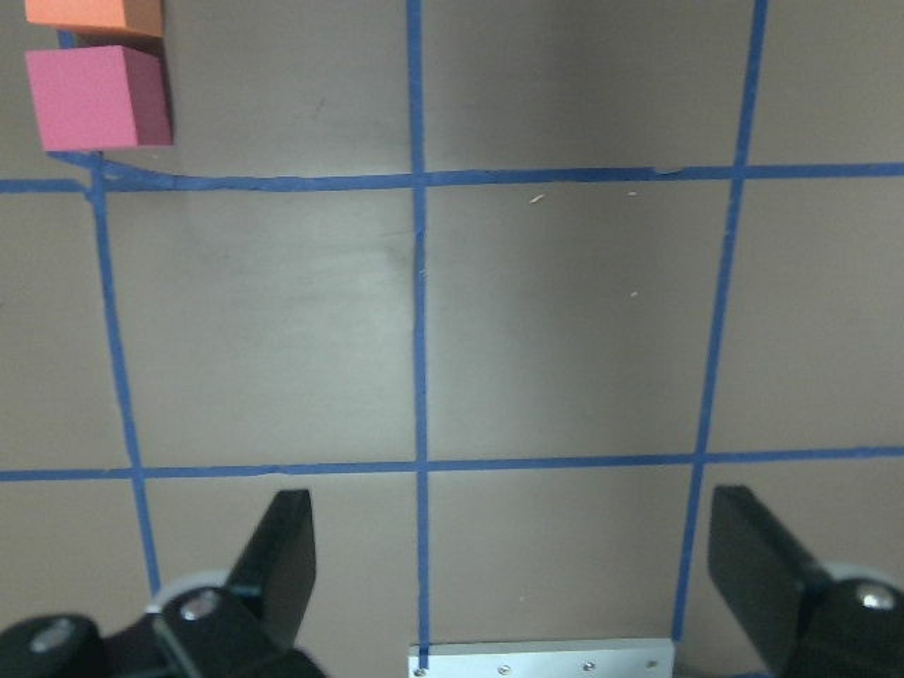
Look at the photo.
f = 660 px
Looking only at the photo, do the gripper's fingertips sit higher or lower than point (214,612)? In the photo, the gripper's fingertips appear higher than point (214,612).
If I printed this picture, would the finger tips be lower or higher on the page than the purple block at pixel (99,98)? In the picture, the finger tips appear lower than the purple block at pixel (99,98).
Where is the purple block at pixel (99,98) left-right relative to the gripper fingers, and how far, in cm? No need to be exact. From here, 24cm to the left.
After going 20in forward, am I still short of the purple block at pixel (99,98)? No.
